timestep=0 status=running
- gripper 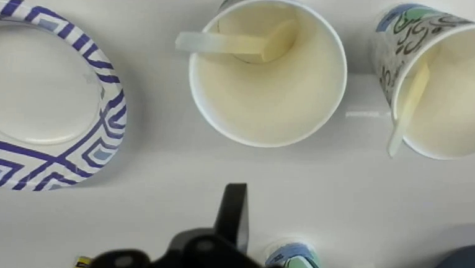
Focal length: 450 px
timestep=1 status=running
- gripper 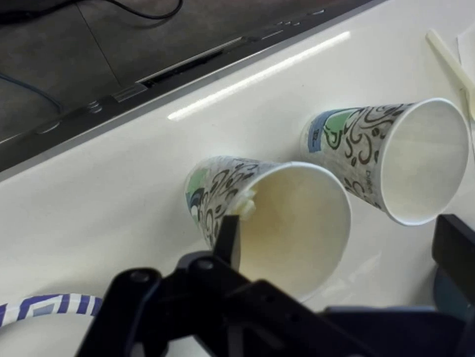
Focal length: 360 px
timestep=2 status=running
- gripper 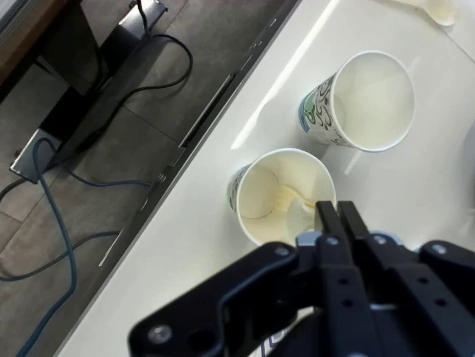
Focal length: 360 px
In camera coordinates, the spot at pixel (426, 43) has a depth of 17.6 inches.
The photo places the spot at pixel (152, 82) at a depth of 46.1 inches.
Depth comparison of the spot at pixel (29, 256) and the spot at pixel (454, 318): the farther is the spot at pixel (29, 256).
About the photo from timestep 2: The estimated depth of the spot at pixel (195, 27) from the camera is 47.1 inches.
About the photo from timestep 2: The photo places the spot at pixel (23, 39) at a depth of 17.9 inches.
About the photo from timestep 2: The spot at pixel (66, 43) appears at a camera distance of 24.7 inches.
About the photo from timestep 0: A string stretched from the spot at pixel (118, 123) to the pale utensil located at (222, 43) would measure 5.3 inches.
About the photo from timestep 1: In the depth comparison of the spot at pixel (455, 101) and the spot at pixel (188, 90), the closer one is the spot at pixel (188, 90).
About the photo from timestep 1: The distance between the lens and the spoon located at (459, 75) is 14.7 inches.
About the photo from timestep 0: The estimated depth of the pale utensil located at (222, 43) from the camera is 9.7 inches.
